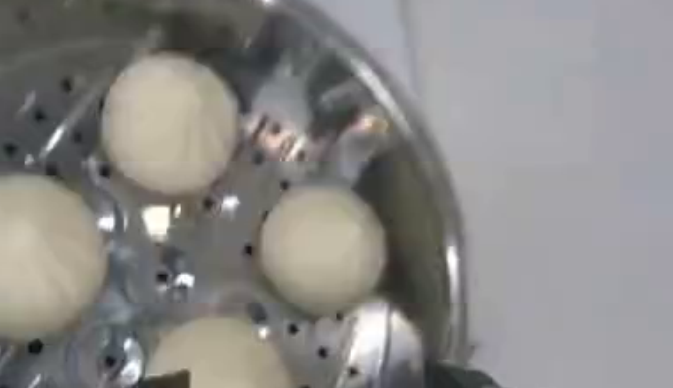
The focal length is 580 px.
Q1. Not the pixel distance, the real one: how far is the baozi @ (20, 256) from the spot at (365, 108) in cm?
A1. 19.5cm

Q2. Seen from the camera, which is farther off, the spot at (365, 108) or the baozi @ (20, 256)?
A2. The spot at (365, 108)

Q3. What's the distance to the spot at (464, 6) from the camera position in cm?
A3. 60.1cm

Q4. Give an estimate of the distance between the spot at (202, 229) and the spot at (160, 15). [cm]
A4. 12.0cm

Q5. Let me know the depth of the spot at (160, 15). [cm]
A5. 31.6cm

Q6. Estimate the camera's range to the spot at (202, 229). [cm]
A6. 32.1cm

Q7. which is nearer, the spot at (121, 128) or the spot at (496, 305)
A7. The spot at (121, 128)

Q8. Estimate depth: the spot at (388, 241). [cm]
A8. 33.7cm

